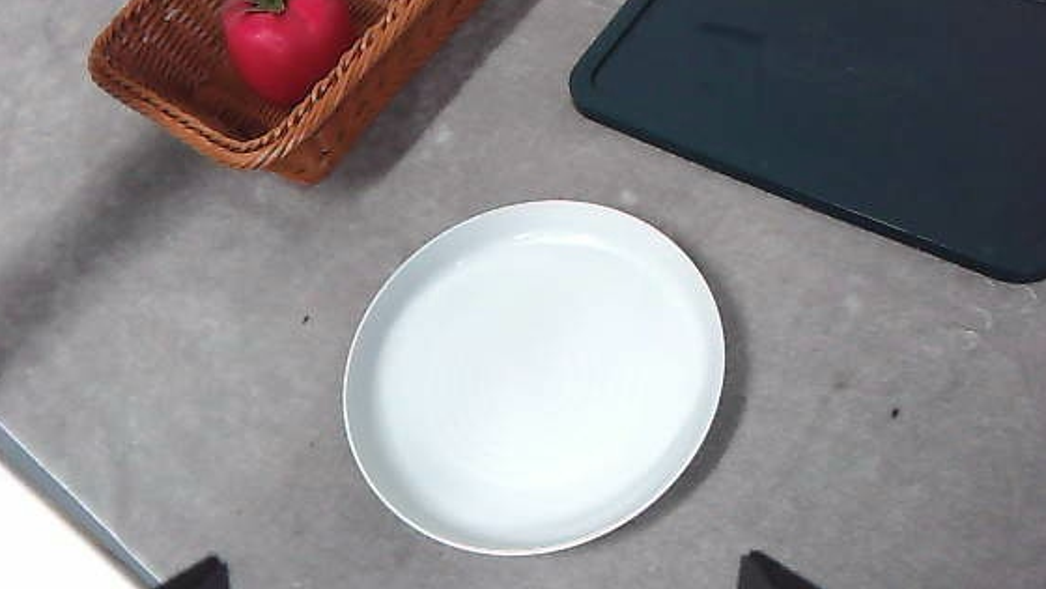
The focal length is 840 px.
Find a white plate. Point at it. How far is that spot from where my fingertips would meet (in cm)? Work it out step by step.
Where the fingertips would meet: at (490, 581), depth ≈ 12.3 cm
White plate: at (535, 376), depth ≈ 41.3 cm
Forward = object depth - fingertip depth = 41.3 - 12.3 = 29.0 cm
Right of the fingertips ≈ 2.4 cm
Down from the fingertips ≈ -3.1 cm
Distance = √(forward² + right² + down²) = √(29.0² + 2.4² + (-3.1)²) = 29.3 cm
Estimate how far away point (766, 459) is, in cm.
36.7
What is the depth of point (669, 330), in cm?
40.0
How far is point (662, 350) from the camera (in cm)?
39.8
